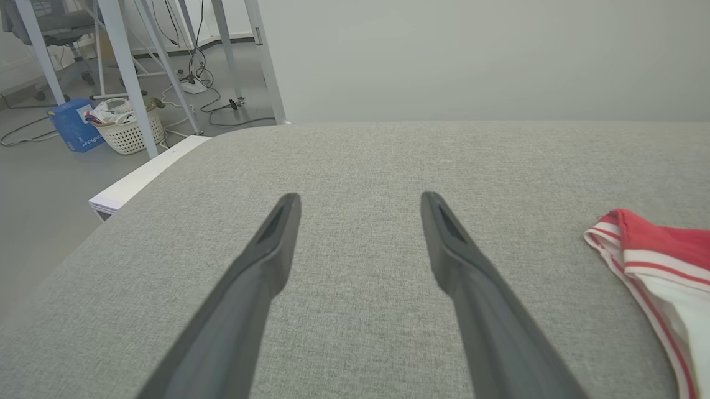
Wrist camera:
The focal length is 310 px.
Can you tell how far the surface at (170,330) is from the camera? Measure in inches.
Around 8.2 inches.

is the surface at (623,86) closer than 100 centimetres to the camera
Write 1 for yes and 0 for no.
1

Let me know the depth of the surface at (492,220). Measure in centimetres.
About 24.6 centimetres from the camera.

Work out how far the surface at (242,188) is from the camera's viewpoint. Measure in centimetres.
About 32.6 centimetres.

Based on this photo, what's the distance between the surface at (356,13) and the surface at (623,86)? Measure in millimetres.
About 502 millimetres apart.

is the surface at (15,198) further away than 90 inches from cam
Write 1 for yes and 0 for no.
0

